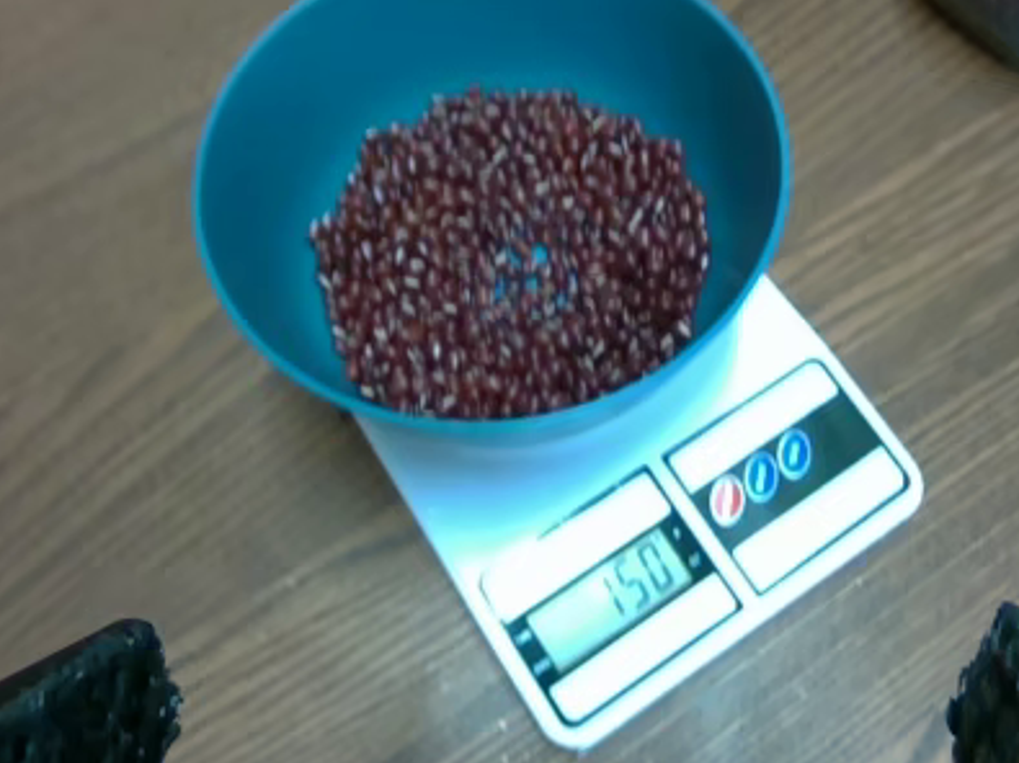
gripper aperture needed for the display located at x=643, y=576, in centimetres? Something like 2.2 centimetres.
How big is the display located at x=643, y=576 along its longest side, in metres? Somewhere around 0.052 metres.
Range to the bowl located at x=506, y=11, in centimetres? Roughly 28.5 centimetres.
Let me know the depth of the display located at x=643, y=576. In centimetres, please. Its depth is about 27.2 centimetres.
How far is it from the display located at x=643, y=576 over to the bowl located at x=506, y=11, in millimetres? Around 195 millimetres, point to point.
